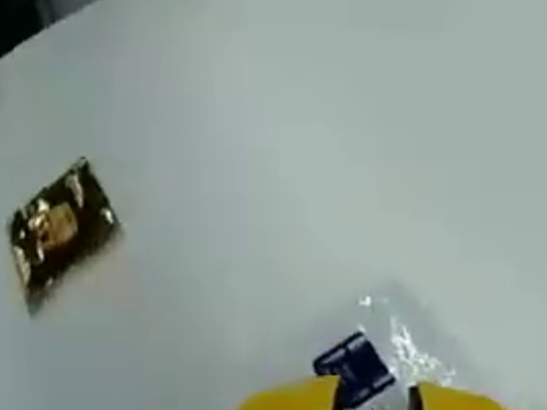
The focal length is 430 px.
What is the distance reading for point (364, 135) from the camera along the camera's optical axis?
7.60 inches

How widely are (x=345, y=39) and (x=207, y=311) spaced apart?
0.167m

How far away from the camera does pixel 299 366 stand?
0.474 feet

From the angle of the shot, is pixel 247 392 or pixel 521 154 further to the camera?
pixel 521 154

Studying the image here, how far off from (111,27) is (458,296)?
295 mm

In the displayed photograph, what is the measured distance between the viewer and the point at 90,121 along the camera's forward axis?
0.776 feet

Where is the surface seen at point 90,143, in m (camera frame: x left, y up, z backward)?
(0.104, 0.032, -0.226)

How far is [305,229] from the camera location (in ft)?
0.568

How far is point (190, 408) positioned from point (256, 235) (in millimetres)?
74

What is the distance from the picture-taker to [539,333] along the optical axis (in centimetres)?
13.0

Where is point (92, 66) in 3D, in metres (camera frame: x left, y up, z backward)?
(0.128, 0.091, -0.268)

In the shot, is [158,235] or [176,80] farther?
[176,80]

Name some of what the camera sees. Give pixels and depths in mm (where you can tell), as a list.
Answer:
- small clear sachet [378, 392]
- gold packet [62, 227]: 193 mm
- white table [505, 80]: 197 mm

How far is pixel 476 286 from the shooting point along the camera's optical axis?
14.6 centimetres

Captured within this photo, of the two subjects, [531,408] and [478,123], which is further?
[478,123]

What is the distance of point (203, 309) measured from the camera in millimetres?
163

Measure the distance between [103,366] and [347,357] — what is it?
0.097 metres

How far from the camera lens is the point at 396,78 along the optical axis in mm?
210
